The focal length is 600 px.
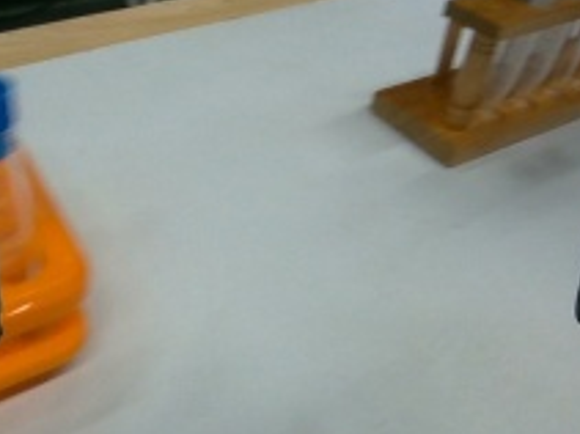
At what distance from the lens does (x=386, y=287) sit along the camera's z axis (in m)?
0.269

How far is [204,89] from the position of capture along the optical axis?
1.237ft

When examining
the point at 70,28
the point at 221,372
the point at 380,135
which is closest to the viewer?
the point at 221,372

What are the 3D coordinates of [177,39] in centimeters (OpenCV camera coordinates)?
(-8.3, -13.0, 42.6)

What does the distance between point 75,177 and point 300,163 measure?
0.396ft

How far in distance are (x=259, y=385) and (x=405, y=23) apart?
0.364 metres

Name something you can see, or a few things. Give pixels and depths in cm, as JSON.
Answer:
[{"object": "wooden rack", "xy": [542, 59], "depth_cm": 35.3}]

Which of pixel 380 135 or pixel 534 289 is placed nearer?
pixel 534 289

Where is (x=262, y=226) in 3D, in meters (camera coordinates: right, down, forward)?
(-0.014, 0.004, 0.287)

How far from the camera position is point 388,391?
230mm

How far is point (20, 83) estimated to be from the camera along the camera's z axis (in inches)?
14.05

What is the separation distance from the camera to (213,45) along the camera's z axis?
0.425 m

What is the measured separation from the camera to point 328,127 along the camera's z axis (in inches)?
14.20

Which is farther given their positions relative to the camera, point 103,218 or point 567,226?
point 567,226

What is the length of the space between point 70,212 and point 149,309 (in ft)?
0.234

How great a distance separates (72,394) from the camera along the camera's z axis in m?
0.210

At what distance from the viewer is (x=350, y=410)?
0.727 feet

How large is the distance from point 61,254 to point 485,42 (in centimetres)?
23.3
